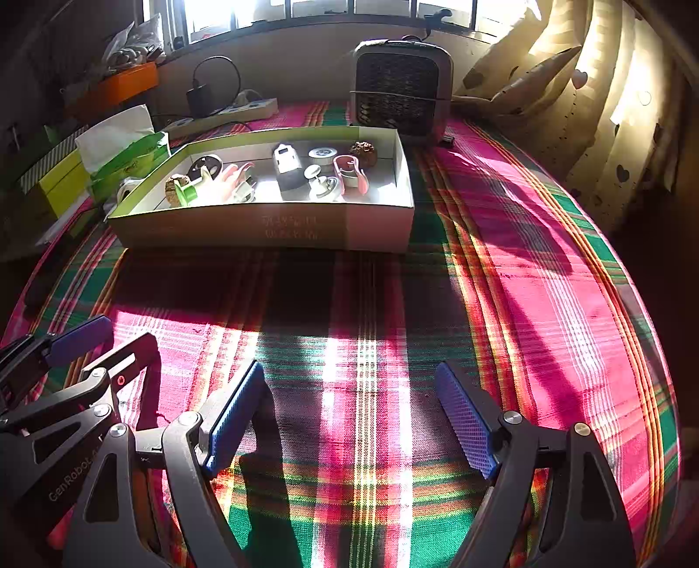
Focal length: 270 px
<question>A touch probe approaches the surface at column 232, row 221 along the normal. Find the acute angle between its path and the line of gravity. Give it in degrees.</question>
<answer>90°</answer>
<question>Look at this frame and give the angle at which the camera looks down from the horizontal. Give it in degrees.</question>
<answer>50°</answer>
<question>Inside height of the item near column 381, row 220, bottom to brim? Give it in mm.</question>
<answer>34 millimetres</answer>
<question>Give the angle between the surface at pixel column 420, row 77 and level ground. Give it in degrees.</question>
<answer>87°</answer>
